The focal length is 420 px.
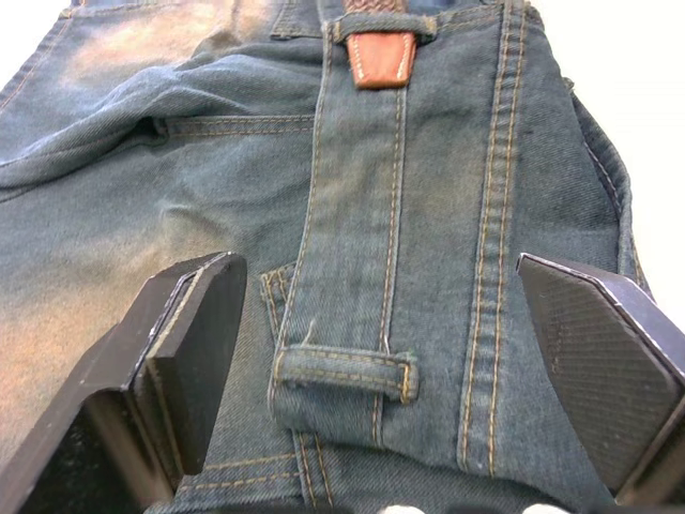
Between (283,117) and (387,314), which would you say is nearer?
(387,314)

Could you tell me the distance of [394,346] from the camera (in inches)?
5.34

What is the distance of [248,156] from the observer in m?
0.20

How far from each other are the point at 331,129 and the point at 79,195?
13.6cm

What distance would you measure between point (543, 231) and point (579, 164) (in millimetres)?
30

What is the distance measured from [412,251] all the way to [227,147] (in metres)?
0.11

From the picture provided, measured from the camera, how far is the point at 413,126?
0.17 m

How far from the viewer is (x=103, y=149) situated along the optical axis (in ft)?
0.71

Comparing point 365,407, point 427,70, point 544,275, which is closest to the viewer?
point 544,275

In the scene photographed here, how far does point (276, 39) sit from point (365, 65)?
0.07m

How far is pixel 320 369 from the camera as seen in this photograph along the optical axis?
0.13 m

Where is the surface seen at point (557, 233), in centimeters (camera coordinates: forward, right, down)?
(14.5, 7.5, -0.8)

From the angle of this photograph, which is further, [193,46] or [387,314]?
[193,46]

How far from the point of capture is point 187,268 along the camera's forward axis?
77 millimetres

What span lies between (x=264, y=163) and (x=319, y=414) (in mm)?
115

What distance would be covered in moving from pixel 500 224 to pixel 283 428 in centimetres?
10.1

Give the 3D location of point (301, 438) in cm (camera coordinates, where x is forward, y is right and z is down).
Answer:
(13.5, -1.3, 5.8)

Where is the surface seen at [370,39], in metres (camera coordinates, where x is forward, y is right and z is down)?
(0.190, 0.013, -0.098)

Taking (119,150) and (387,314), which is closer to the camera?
(387,314)

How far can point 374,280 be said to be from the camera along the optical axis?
0.486 ft

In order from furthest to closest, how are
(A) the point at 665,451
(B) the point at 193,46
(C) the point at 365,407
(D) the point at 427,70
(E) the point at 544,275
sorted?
(B) the point at 193,46
(D) the point at 427,70
(C) the point at 365,407
(E) the point at 544,275
(A) the point at 665,451

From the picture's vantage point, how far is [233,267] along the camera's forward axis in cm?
8.7

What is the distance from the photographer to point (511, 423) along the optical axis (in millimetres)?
117
